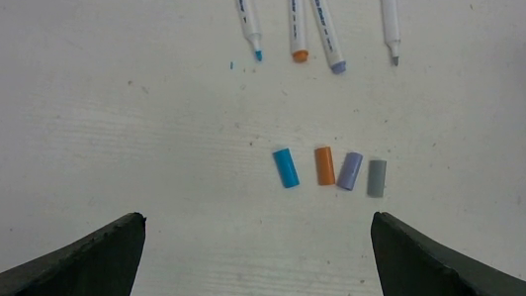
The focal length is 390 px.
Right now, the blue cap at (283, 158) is 6.1 inches from the gripper tips.
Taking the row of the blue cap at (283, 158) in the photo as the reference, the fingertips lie below it.
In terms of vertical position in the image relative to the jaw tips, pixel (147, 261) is further down.
